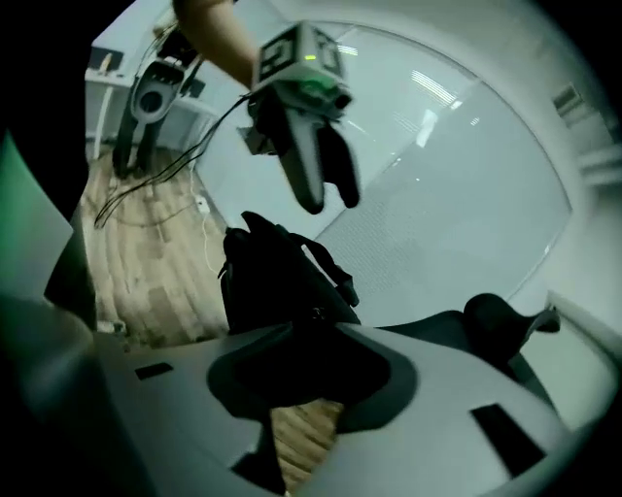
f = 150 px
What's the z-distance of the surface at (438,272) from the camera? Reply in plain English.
73.3cm.
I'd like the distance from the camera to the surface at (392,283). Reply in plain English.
It's about 86.7cm away.
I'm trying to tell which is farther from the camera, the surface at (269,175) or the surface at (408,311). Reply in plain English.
The surface at (269,175), I'd say.
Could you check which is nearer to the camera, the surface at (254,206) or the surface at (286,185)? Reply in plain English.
The surface at (286,185) is nearer the lens.
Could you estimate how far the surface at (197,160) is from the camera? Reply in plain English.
156.2cm, roughly.
